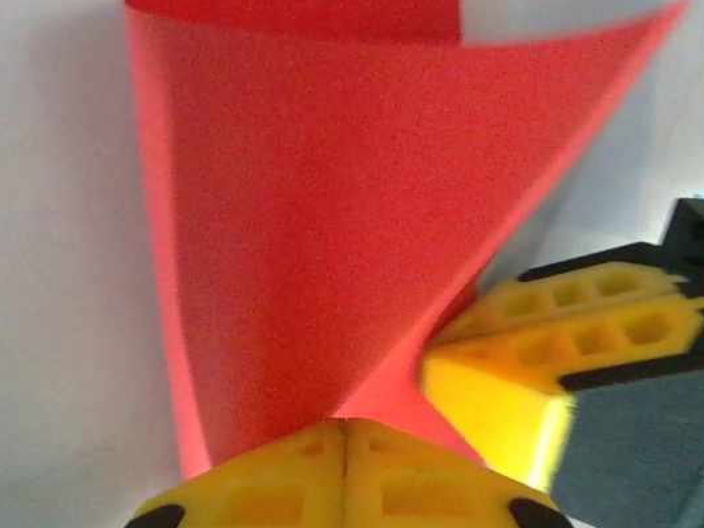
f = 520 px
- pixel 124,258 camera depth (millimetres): 77
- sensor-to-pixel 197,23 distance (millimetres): 76
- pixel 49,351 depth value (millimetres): 73
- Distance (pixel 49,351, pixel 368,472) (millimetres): 48
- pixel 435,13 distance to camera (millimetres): 110
